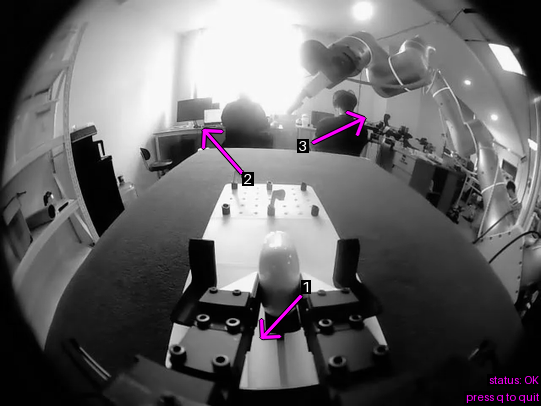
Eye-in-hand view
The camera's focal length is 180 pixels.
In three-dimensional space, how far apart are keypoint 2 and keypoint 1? 6.8ft
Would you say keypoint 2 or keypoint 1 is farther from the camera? keypoint 2
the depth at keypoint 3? 8.1ft
